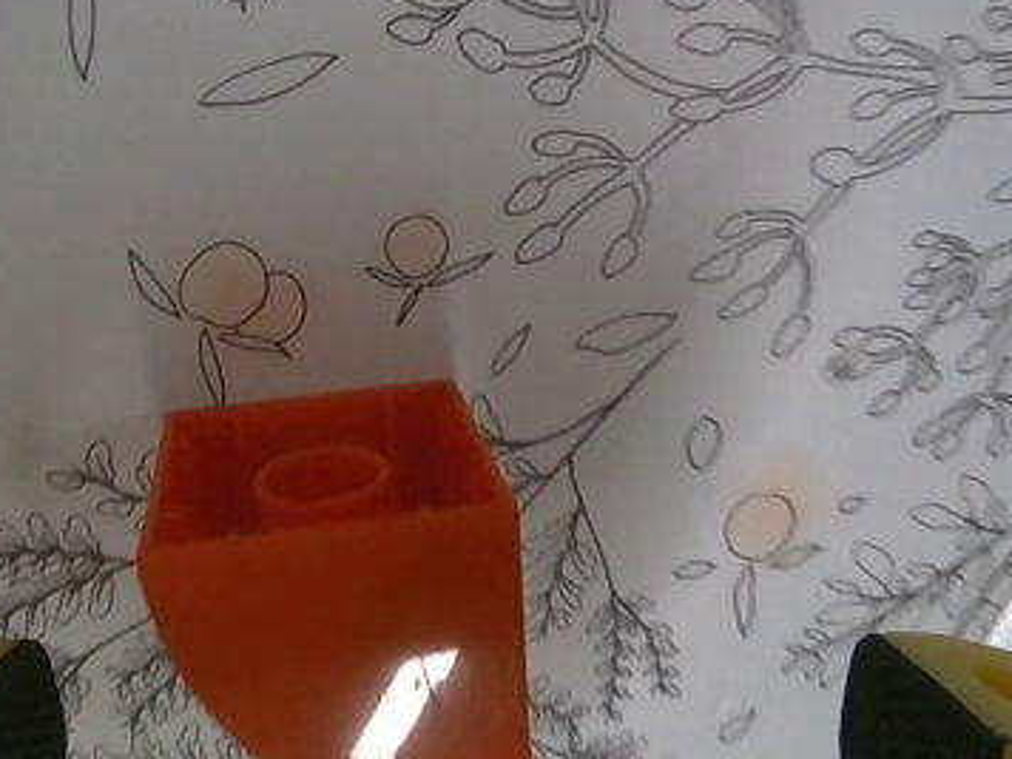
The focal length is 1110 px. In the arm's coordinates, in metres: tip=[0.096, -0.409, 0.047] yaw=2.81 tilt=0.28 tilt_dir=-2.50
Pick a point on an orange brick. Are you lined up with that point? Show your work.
Orange brick: pixel (342, 595)
Where the gripper would land: (449, 680)
Gap right in the picture ≈ -0.008 m
Gap up in the picture ≈ 0.009 m
Picture right, in the arm's axes = (cos(yaw), sin(yaw)) = (cos(2.81), sin(2.81)) = (-0.946, 0.326)
Picture up, in the arm's axes = (-sin(yaw), cos(yaw)) = (-0.326, -0.946)
Move = gap right × picture right + gap up × picture up = -0.008 × (-0.946, 0.326) + 0.009 × (-0.326, -0.946) = (0.005, -0.011) m
New position = tip + move = (0.096, -0.409) + (0.005, -0.011) = (0.101, -0.420) m
Length of the move = √(0.005² + (-0.011)²) = 0.012 m
Lined up (within 0.02 m)? 0.012 < 0.02, so yes
